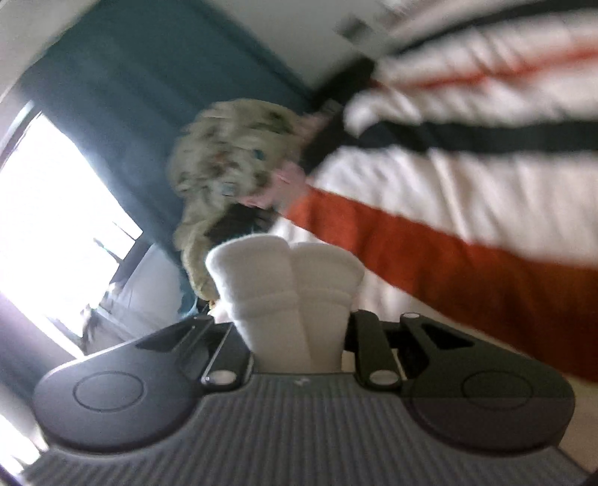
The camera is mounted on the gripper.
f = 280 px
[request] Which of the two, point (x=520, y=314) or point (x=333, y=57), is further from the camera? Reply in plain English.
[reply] Farther: point (x=333, y=57)
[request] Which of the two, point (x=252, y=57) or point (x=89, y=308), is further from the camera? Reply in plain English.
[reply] Farther: point (x=252, y=57)
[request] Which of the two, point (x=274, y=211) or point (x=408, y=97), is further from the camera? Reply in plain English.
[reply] Farther: point (x=274, y=211)
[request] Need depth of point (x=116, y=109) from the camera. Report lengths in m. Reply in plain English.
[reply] Its depth is about 1.28 m.
